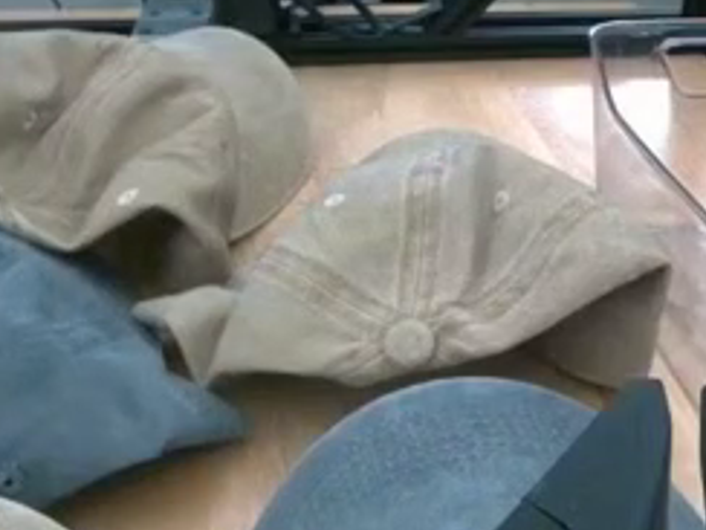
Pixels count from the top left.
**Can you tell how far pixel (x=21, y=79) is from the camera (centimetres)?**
approximately 42.9 cm

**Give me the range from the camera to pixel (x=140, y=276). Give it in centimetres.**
approximately 41.4 cm

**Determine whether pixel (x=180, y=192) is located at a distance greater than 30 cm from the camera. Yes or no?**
yes

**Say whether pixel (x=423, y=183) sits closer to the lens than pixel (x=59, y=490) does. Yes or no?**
no

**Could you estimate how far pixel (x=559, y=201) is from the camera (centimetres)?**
approximately 34.2 cm

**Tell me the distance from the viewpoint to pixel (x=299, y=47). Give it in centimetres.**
approximately 72.5 cm

